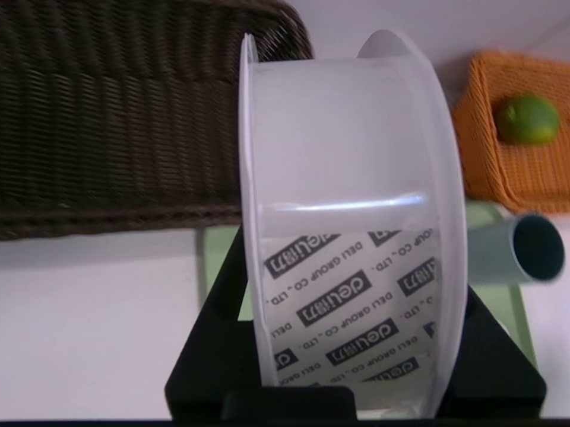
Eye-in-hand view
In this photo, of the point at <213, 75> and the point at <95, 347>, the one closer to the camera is the point at <95, 347>.
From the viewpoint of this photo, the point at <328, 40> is 40.2 centimeters away.
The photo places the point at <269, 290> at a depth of 7.3 centimeters.
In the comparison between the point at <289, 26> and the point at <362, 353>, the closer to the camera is the point at <362, 353>.
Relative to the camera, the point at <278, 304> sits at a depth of 7.4 centimeters.
